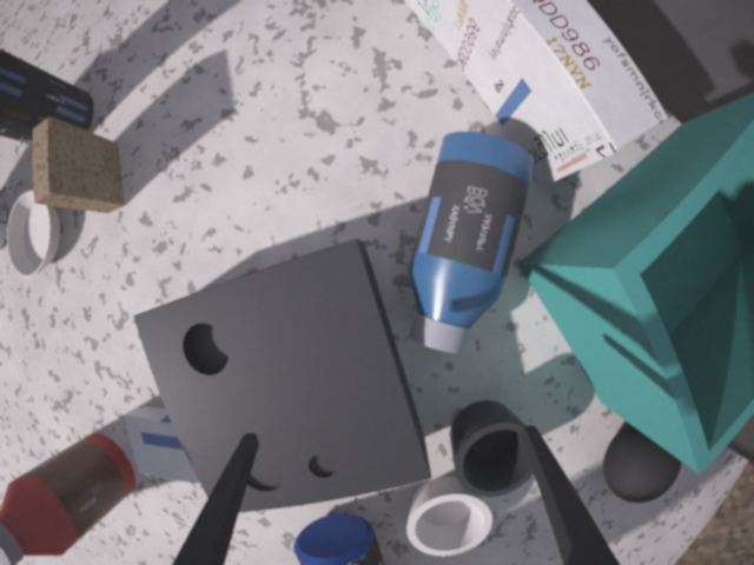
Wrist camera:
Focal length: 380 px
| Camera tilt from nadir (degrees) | 4 |
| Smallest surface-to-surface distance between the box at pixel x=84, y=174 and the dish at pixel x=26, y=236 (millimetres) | 48 |
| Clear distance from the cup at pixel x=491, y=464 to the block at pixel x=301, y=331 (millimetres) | 13 |
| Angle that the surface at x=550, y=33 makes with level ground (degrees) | 0 |
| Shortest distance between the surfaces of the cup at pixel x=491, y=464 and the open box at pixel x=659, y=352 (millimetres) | 51 |
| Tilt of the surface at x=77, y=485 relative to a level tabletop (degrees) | 90 |
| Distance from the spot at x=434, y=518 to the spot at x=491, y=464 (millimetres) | 60 |
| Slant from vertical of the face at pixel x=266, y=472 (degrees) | 90 |
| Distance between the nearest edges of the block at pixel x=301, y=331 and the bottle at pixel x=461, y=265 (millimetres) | 9 |
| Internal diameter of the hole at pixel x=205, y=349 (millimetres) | 27 |
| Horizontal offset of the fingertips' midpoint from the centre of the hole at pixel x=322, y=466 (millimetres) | 55 |
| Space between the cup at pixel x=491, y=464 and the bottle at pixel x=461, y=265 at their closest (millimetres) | 40 |
